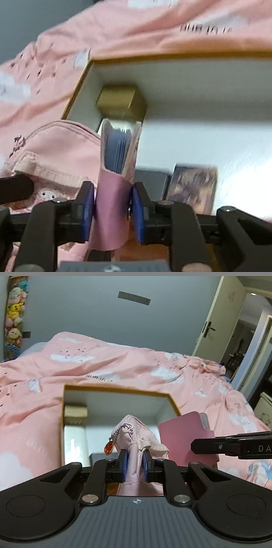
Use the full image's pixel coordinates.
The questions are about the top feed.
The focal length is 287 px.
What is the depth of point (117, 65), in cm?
43.6
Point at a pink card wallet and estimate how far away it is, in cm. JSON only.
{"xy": [114, 192], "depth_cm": 13.2}
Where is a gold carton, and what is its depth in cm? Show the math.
Pixel: (120, 100)
Edges: (97, 98), (147, 104)
Size in pixels = sqrt((147 - 97)^2 + (104 - 98)^2) = 50 px
True size ≈ 8.4 cm
Distance from the camera = focal length * true size / size in pixels = 287 * 8.4 / 50 = 48.2 cm
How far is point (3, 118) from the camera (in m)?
0.52
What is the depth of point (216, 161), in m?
0.38
